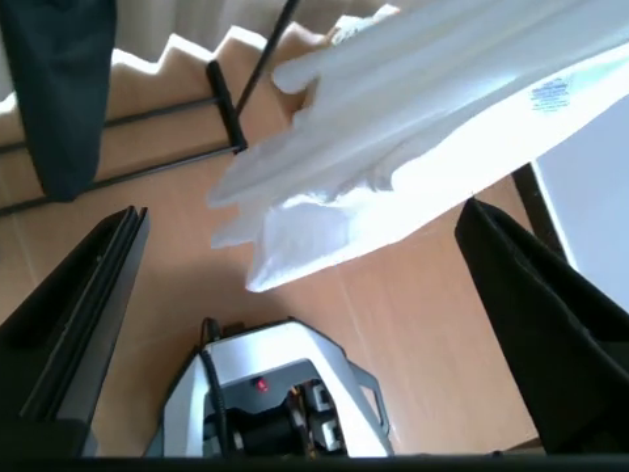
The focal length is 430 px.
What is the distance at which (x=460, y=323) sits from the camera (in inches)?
60.18

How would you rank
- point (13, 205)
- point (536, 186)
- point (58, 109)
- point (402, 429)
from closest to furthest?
point (58, 109) < point (13, 205) < point (402, 429) < point (536, 186)

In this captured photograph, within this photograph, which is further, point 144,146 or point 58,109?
point 144,146

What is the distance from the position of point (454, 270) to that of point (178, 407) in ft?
3.404

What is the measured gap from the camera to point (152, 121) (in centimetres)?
125.1

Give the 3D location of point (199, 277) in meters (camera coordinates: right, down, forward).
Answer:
(-0.335, 0.120, 1.233)

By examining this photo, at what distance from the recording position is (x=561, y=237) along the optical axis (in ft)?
5.372

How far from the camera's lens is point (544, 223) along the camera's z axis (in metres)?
1.672

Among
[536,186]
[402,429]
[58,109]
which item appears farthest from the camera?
[536,186]

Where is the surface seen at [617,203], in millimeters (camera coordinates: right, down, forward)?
(945, -101, 1444)

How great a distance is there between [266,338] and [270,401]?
14.6cm

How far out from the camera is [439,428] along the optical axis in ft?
4.698

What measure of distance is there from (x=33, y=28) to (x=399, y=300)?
129.2 cm

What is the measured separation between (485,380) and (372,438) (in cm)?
62.8

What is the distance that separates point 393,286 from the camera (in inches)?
57.52

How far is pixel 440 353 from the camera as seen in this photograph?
148.1 cm

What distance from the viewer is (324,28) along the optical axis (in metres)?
1.481

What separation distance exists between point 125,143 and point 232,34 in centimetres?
51.0

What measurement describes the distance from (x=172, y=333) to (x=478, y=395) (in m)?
1.035

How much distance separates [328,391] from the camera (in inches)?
42.04

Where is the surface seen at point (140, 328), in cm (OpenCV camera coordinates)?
(-48.0, 25.6, 115.1)

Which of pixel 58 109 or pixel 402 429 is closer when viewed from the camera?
pixel 58 109
